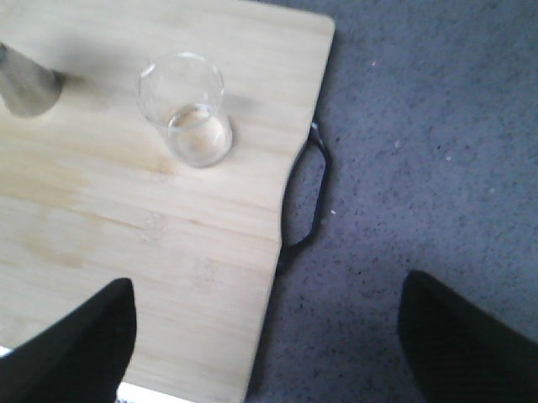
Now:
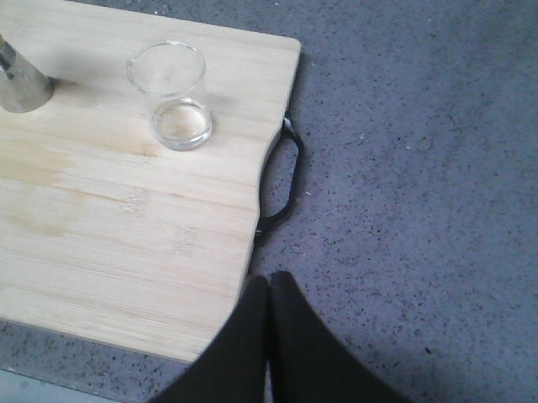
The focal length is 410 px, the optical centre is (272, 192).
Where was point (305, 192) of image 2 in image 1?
[331, 212]
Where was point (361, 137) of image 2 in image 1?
[397, 144]
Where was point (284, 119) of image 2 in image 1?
[311, 126]
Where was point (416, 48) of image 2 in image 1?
[471, 24]
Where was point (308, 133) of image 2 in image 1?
[338, 139]
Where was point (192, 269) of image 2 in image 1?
[213, 308]
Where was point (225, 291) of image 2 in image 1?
[246, 333]
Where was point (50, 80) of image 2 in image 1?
[56, 76]
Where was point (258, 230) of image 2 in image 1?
[279, 263]
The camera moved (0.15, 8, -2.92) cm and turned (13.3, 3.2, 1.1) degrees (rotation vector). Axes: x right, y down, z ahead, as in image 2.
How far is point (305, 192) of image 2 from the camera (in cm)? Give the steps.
Same point in image 1: (331, 212)
Lens distortion: small
Corrected for the turn = (331, 212) rotated by (-13.3, -3.2, -1.1) degrees = (311, 309)
Parallax in y = 309 − 192 = 117 px
Pixels from centre = 309 − 192 = 117 px
Depth = (focal length × move down − pixels from centre × move ahead) / parallax = (410 × 8 − 117 × (-2.92)) / 117 = (3280 − (-341.64)) / 117 = 3621.64 / 117 = 31.0 cm
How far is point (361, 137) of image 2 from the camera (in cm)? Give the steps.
Same point in image 1: (397, 144)
Lens distortion: small
Corrected for the turn = (397, 144) rotated by (-13.3, -3.2, -1.1) degrees = (372, 237)
Parallax in y = 237 − 137 = 100 px
Pixels from centre = 237 − 192 = 45 px
Depth = (focal length × move down − pixels from centre × move ahead) / parallax = (410 × 8 − 45 × (-2.92)) / 100 = (3280 − (-131.4)) / 100 = 3411.4 / 100 = 34.1 cm
